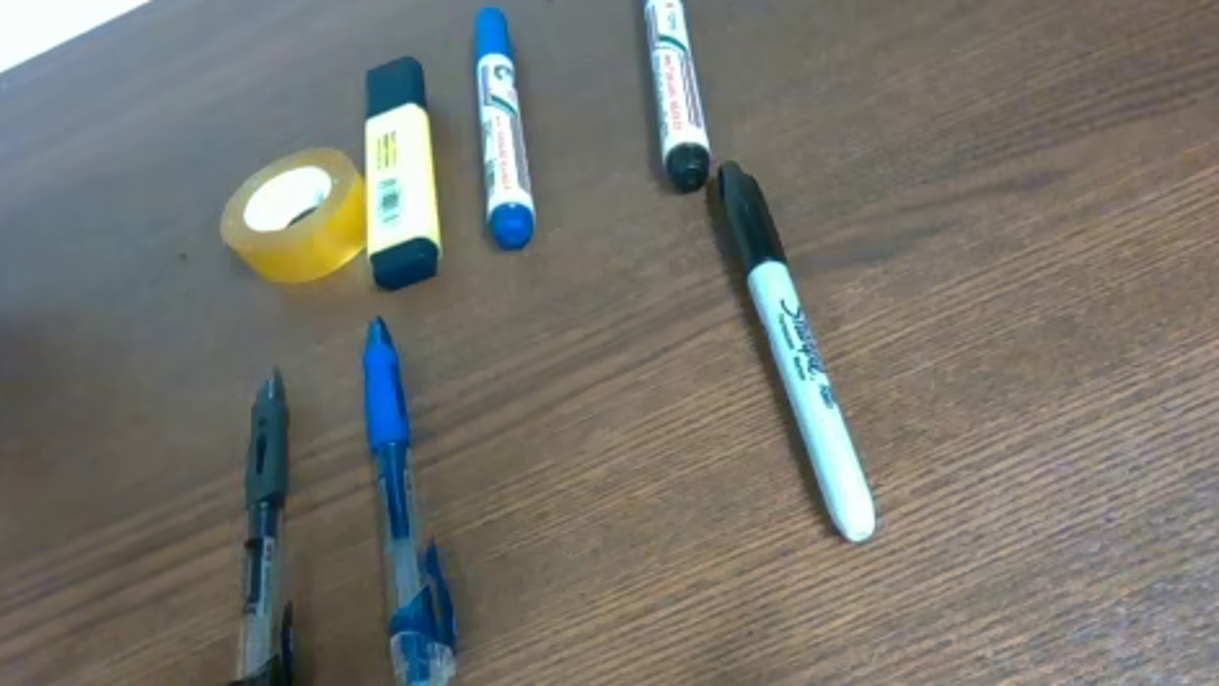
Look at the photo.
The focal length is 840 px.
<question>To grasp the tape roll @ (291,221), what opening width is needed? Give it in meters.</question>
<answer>0.051 m, roughly.</answer>
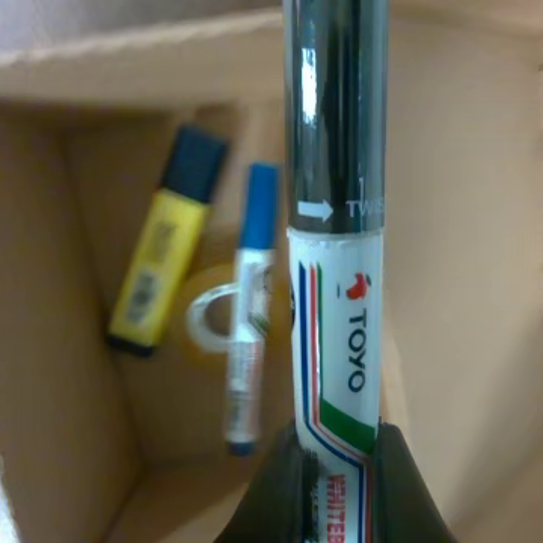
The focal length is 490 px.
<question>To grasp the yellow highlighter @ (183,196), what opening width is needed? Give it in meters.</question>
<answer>0.026 m, roughly.</answer>
